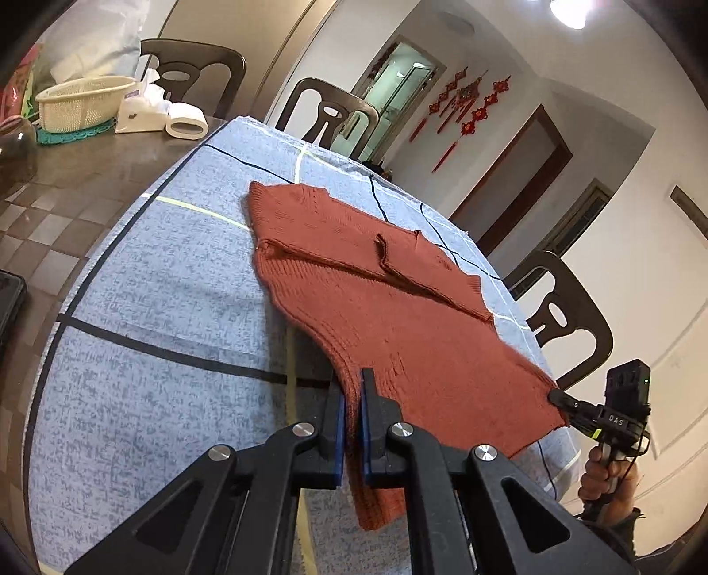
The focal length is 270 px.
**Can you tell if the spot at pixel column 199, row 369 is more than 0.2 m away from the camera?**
nope

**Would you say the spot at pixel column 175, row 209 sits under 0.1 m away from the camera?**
nope

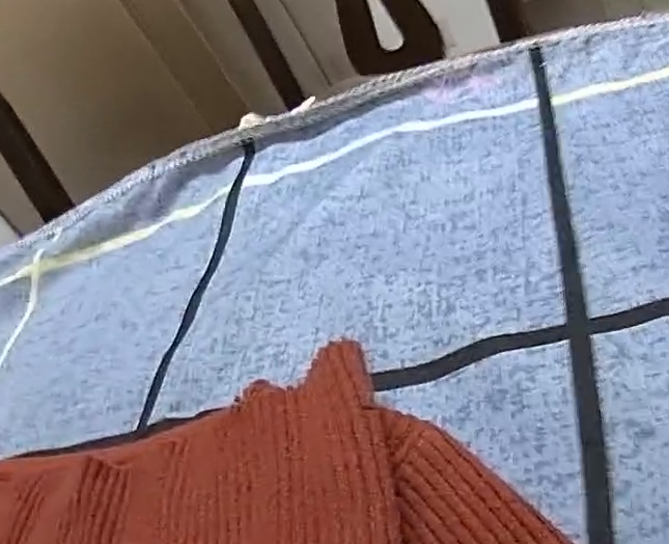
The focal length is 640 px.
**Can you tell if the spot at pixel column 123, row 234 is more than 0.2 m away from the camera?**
yep

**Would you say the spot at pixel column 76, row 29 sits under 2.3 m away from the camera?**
yep

